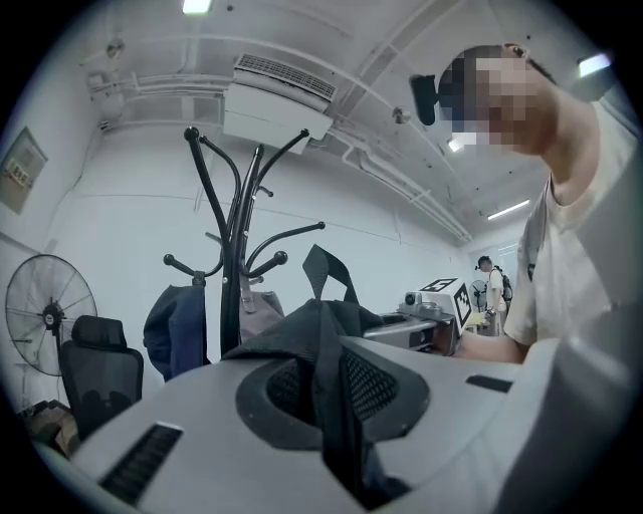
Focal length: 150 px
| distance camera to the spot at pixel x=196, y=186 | 40.8 in |
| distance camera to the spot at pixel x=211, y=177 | 44.9 in |
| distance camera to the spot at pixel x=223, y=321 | 7.9 in |
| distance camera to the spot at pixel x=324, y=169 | 70.3 in |
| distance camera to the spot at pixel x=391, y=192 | 97.8 in |
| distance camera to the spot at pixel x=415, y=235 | 102.3 in |
